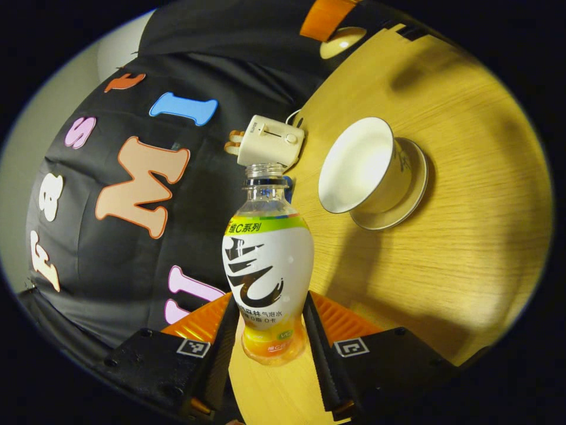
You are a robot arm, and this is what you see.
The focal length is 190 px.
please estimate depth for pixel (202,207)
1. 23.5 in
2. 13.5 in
1.
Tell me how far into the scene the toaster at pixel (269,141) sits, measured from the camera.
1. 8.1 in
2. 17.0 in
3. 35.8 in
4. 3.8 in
2.
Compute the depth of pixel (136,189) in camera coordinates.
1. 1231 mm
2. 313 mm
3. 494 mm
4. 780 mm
3.
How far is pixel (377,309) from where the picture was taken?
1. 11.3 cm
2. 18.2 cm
1.
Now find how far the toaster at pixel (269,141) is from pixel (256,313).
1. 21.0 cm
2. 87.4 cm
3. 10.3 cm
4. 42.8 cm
4.
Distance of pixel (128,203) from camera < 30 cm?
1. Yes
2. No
2.
